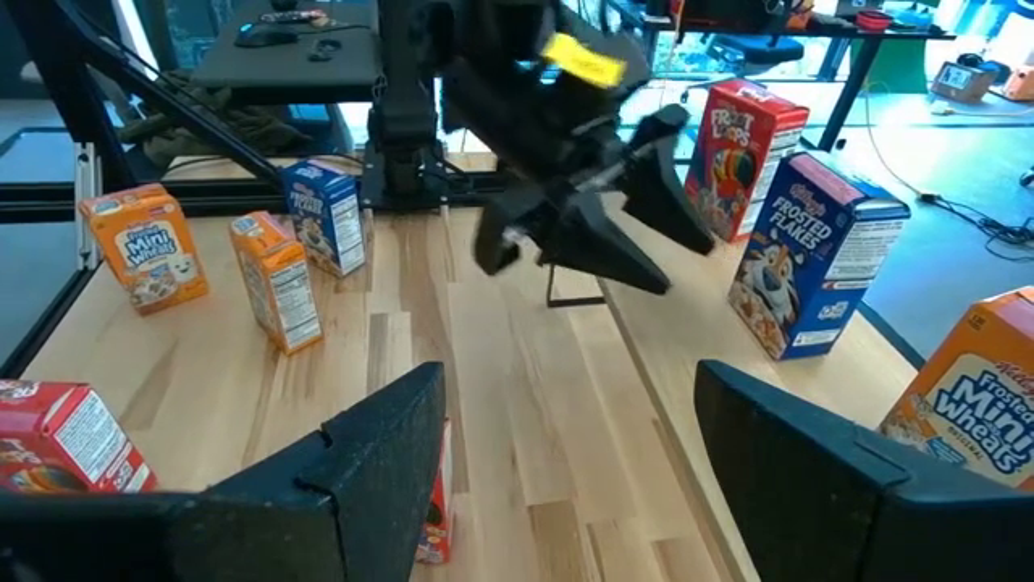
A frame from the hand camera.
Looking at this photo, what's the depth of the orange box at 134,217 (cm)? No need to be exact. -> I'd say 51 centimetres.
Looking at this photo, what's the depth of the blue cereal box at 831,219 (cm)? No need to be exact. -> I'd say 31 centimetres.
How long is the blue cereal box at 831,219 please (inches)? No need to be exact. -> 5 inches end to end.
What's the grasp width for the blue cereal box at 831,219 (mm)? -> roughly 80 millimetres
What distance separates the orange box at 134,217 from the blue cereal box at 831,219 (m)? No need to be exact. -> My estimate is 0.60 metres.
